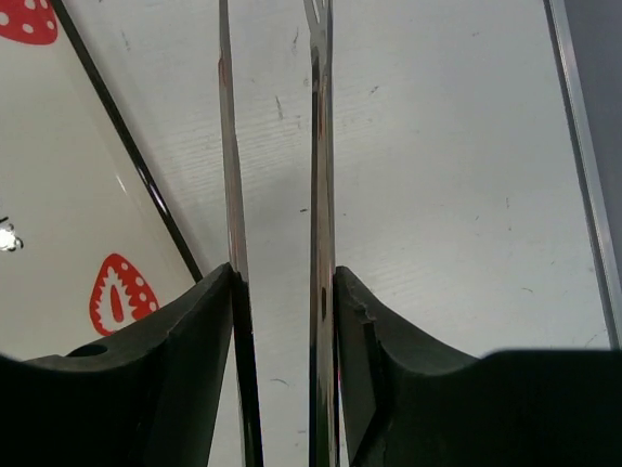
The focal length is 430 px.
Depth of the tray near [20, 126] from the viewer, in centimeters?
The z-distance from the camera to the tray near [20, 126] is 25.8 centimeters.
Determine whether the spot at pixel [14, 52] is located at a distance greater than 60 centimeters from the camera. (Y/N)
N.
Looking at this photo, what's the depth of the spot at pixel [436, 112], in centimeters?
The depth of the spot at pixel [436, 112] is 28.4 centimeters.
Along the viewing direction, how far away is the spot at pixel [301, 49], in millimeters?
The spot at pixel [301, 49] is at a depth of 270 millimeters.
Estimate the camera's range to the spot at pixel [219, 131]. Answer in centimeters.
Measured from the camera, the spot at pixel [219, 131] is 27.3 centimeters away.
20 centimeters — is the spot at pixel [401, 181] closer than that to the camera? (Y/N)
N.
